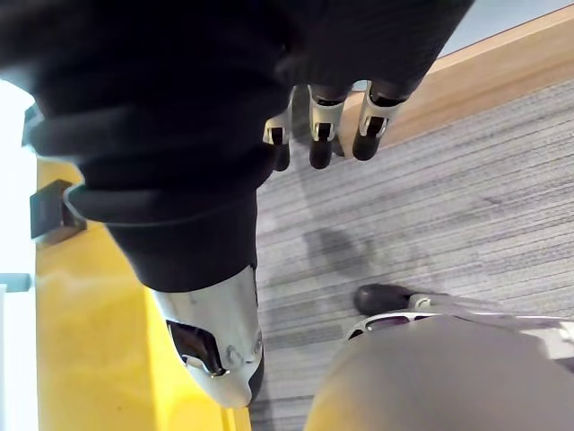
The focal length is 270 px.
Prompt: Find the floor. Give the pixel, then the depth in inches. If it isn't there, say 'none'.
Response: (465,225), 21.5 in

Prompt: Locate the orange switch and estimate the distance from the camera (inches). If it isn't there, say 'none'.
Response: none

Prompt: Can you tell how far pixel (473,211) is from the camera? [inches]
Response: approx. 21.5 in

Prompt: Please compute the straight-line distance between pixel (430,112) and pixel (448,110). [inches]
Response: approx. 1.8 in

